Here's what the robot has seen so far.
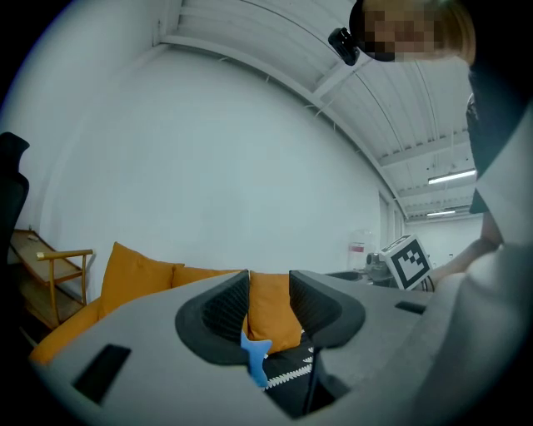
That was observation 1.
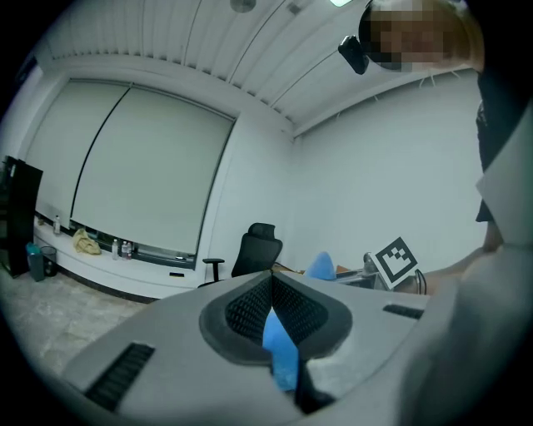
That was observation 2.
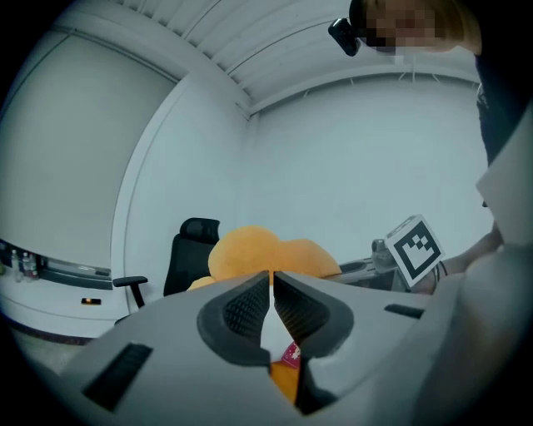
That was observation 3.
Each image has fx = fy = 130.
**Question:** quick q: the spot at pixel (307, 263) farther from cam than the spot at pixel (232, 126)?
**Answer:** No.

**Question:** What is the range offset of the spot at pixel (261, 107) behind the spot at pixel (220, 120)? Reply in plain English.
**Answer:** How much farther the spot at pixel (261, 107) is than the spot at pixel (220, 120) from the camera: 0.9 feet.

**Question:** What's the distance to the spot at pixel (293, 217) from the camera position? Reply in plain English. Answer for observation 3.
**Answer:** The range from the camera to the spot at pixel (293, 217) is 3.2 feet.

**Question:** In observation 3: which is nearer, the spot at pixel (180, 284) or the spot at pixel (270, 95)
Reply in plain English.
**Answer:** Between the spot at pixel (270, 95) and the spot at pixel (180, 284), the nearer to the camera turns out to be the spot at pixel (180, 284).

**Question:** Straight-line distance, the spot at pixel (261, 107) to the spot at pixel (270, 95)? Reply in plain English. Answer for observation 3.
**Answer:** Going straight from the spot at pixel (261, 107) to the spot at pixel (270, 95) covers 0.7 feet.

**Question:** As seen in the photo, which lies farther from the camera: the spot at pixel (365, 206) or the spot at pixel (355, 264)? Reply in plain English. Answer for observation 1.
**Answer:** Between the spot at pixel (365, 206) and the spot at pixel (355, 264), the object deeper in the scene is the spot at pixel (365, 206).

